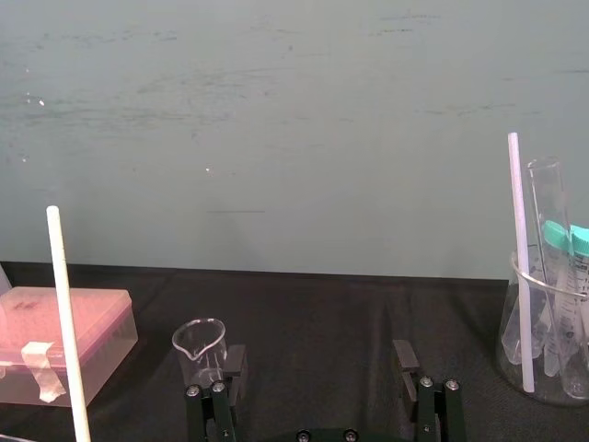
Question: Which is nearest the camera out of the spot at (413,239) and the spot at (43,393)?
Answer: The spot at (43,393) is nearer the lens.

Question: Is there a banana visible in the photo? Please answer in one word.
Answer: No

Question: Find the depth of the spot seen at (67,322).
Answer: About 16.1 cm from the camera.

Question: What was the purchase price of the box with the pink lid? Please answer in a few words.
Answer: The photo cannot tell.

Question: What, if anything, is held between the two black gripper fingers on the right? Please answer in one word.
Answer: Nothing

